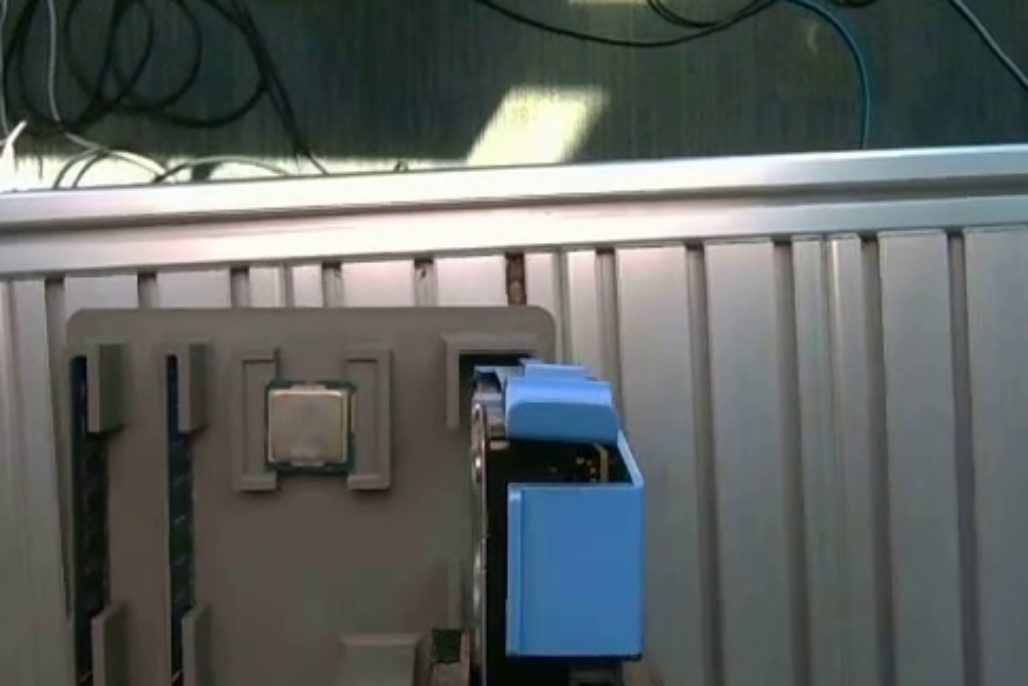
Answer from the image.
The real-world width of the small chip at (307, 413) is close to 3.5 cm.
